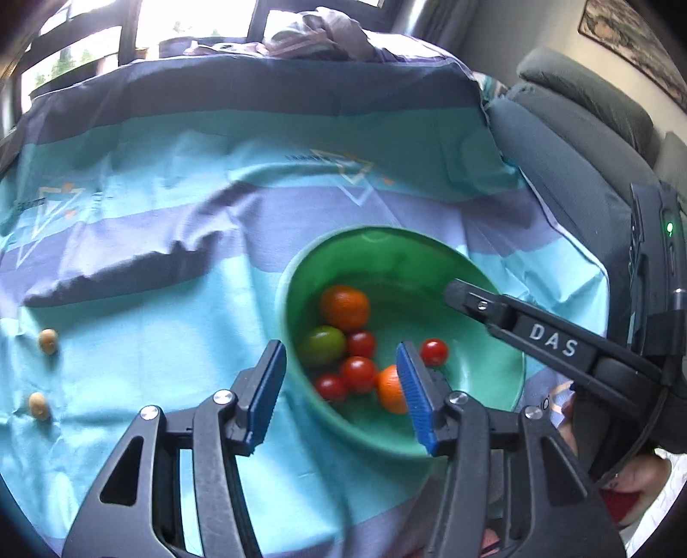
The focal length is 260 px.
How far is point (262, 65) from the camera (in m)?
0.40
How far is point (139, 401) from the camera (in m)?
0.15
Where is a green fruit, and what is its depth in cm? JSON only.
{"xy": [323, 345], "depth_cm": 20.8}
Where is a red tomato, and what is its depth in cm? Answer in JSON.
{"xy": [359, 371], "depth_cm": 19.8}
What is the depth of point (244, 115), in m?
0.43
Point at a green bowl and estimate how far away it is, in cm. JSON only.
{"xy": [404, 270], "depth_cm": 27.9}
